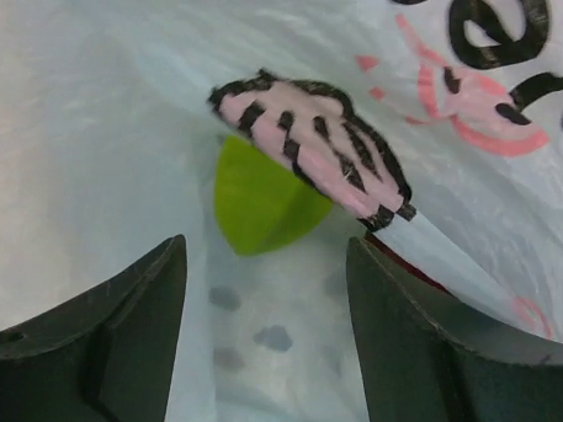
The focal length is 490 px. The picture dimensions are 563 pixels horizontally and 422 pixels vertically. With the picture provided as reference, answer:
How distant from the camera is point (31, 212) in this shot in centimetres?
24.1

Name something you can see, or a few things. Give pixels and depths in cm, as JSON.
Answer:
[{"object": "green fruit", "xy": [258, 203], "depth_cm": 21.0}]

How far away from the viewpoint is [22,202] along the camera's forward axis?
0.24 metres

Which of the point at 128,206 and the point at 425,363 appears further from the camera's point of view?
the point at 128,206

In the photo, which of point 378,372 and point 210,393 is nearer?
point 378,372

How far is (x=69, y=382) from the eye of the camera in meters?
0.06

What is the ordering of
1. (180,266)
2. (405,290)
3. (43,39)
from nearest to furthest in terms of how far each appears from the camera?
(405,290), (180,266), (43,39)

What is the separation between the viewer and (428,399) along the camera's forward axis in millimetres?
76

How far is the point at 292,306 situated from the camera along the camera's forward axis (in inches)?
9.51

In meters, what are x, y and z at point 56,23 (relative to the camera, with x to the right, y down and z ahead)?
(-0.113, -0.093, 0.234)

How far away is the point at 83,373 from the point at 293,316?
0.18m

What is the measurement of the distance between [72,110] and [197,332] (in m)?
0.13

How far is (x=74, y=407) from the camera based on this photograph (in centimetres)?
6.6

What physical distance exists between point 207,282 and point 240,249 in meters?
0.04

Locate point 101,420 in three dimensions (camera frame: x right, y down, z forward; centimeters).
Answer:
(-2.9, 3.3, 7.7)

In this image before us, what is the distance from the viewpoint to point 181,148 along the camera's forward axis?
9.34 inches

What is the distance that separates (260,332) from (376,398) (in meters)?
0.14

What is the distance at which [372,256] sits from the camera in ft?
0.40
